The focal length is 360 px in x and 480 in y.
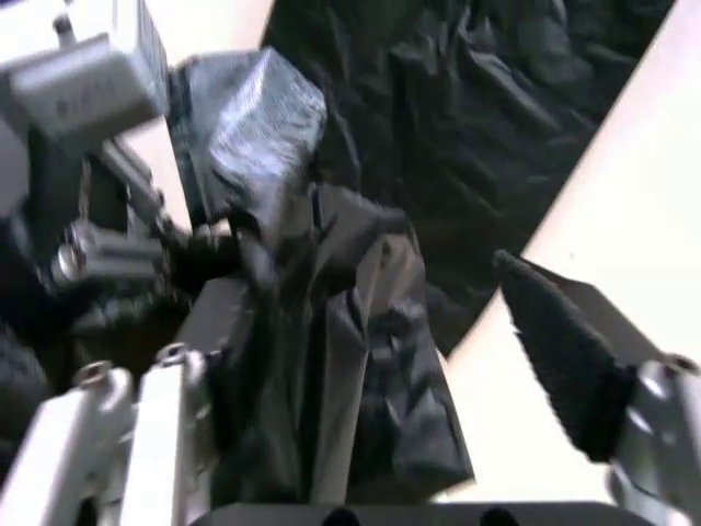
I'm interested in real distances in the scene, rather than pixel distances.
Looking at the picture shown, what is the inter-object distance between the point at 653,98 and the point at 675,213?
86mm

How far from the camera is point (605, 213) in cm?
35.9

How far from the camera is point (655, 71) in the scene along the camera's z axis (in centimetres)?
33.0

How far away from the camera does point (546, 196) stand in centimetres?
33.2

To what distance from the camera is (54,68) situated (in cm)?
11.5

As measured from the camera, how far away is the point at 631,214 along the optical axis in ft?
1.154

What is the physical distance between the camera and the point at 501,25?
317 millimetres

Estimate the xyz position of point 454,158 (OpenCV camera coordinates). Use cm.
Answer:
(10.7, -7.9, 35.1)

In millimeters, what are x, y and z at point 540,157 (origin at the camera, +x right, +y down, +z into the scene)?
(182, -75, 328)

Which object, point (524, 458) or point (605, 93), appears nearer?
point (605, 93)

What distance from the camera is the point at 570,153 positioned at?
321 millimetres

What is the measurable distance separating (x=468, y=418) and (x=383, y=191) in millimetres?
237

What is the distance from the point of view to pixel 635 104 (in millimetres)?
339

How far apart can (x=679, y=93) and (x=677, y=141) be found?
0.033 m

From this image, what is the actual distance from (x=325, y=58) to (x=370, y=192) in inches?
4.39

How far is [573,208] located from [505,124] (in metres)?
0.110

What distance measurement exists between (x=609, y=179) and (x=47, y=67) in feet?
1.431

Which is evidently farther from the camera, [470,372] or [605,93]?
[470,372]

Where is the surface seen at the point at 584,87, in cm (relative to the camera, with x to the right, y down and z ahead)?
(21.0, -11.7, 30.7)

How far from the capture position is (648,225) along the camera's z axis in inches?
13.71
